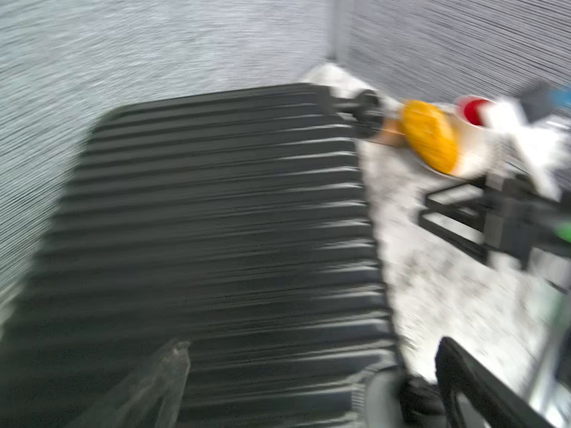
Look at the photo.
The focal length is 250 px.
(1) How long do you think the yellow spongy round is? No need to be exact.
Solution: 5 inches
